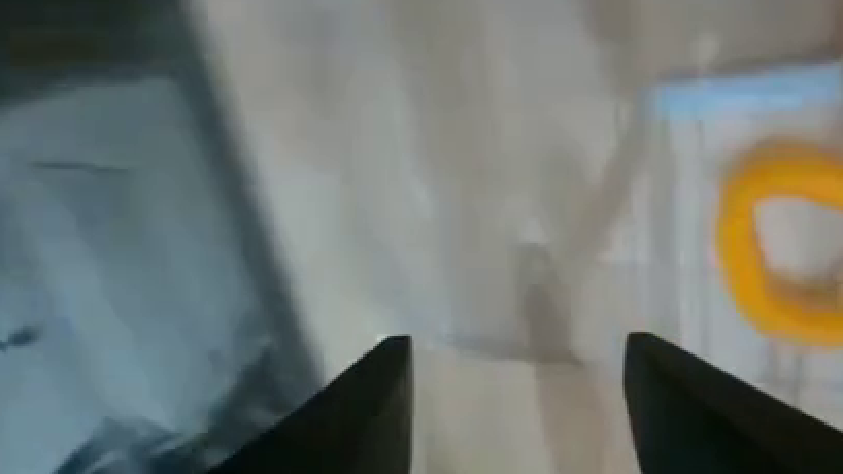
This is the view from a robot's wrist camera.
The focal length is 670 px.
### What distance is the orange keychain located at (823,318) from the robot's fingertips?
11.7 cm

